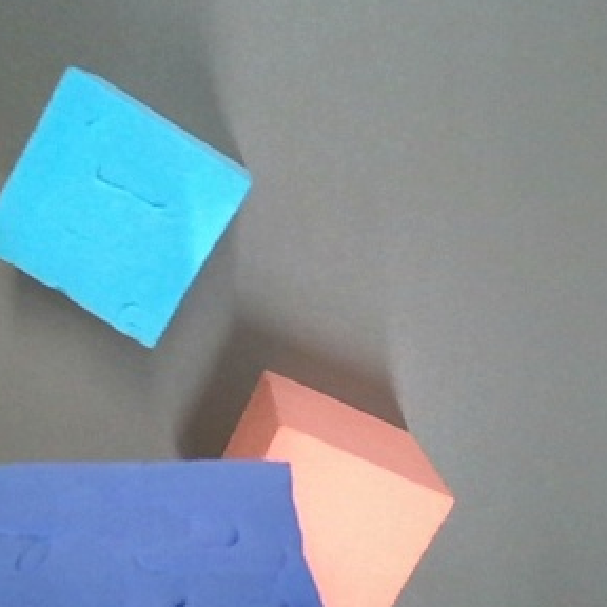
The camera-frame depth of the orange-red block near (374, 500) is 25.8 cm.
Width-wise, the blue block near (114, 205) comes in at 6.0 cm.
